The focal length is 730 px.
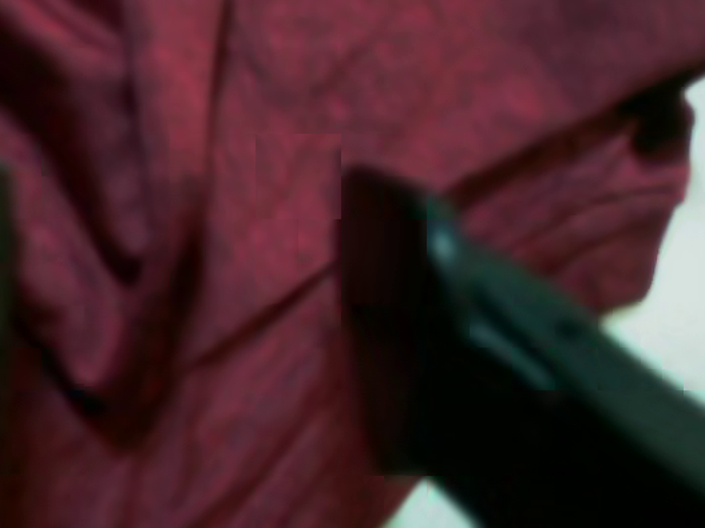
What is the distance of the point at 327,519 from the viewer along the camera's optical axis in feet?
0.414

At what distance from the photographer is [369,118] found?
5.65 inches

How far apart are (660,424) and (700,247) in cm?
11.7

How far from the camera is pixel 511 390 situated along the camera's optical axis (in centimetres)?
7.7

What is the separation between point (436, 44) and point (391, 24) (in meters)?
0.010

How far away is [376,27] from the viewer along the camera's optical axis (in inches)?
5.84

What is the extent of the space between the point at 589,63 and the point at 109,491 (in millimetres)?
124

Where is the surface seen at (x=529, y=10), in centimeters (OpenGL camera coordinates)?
(3.4, 5.1, -16.2)

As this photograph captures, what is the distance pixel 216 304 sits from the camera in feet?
0.389

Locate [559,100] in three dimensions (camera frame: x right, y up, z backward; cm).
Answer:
(3.9, 3.2, -16.0)

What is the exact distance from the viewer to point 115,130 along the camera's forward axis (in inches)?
4.49

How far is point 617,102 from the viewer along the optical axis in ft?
0.542

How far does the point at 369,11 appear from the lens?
14.8 centimetres

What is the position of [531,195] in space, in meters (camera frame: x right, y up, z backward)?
(0.034, 0.014, -0.159)

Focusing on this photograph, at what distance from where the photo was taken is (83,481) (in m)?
0.110
